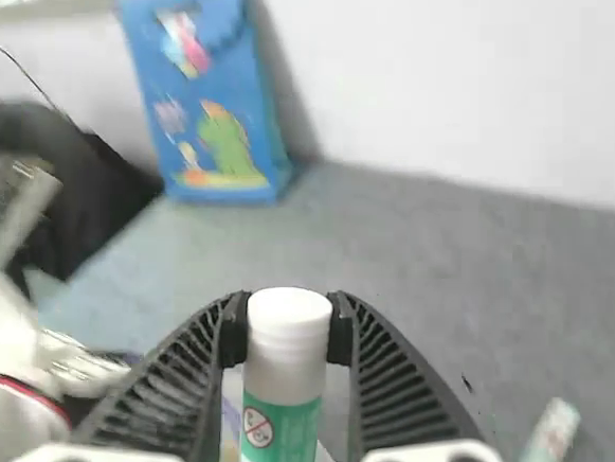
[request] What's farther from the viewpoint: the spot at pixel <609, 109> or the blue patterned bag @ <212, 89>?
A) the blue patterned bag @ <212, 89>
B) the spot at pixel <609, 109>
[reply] A)
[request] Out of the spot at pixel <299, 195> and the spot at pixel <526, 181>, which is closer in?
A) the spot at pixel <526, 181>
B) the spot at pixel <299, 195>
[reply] A)
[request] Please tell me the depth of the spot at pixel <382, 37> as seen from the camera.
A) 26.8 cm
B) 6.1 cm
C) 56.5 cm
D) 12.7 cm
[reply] C)
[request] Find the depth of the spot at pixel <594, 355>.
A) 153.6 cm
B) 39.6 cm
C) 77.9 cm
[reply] B)
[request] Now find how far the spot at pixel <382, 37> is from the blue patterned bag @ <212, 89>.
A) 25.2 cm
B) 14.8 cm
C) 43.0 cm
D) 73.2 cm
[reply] A)
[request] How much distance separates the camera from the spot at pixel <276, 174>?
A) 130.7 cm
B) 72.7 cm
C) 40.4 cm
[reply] B)
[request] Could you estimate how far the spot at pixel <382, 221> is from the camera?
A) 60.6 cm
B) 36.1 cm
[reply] A)
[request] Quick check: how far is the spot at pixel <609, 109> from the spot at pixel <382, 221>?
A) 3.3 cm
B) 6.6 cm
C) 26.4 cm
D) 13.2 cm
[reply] C)
